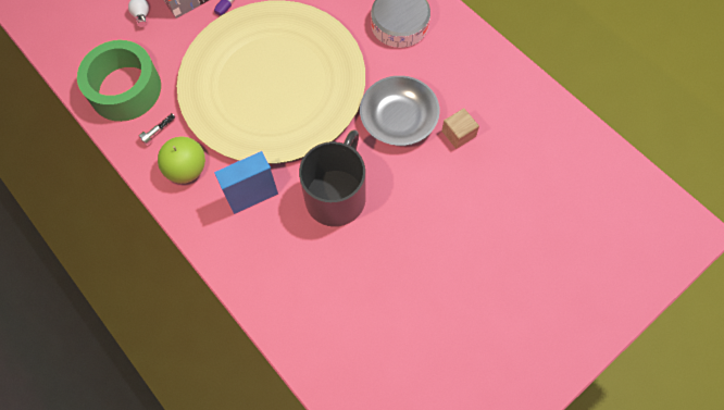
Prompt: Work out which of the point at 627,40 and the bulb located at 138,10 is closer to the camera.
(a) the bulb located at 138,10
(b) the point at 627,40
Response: a

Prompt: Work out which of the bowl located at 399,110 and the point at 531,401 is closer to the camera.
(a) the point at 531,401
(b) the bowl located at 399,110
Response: a

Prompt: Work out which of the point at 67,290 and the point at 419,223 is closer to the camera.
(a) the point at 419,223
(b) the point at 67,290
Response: a

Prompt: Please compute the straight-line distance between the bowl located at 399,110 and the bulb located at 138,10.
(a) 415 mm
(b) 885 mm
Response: a

